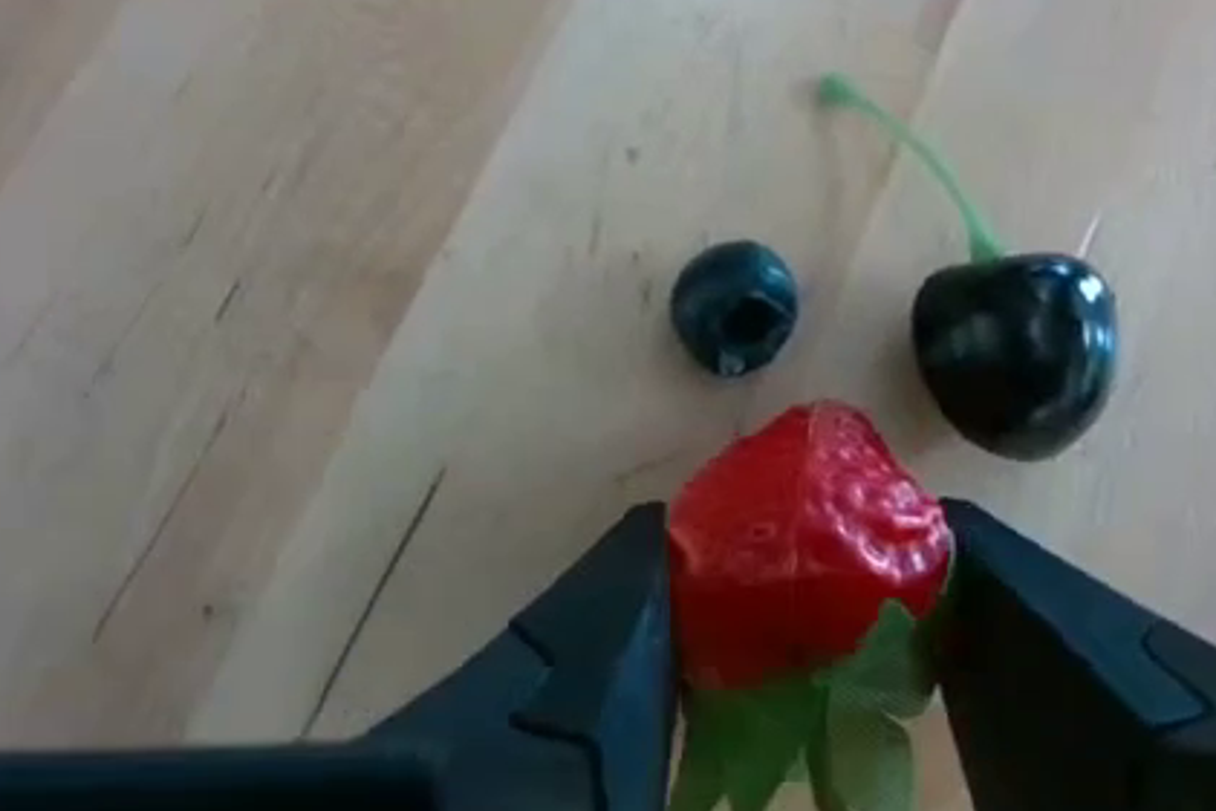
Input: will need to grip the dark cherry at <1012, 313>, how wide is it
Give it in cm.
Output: 2.1
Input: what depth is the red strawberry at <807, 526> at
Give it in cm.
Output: 8.8
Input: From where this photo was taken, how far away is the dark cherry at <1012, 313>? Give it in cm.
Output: 9.7
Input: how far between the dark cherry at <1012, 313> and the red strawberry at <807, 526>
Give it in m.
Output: 0.032
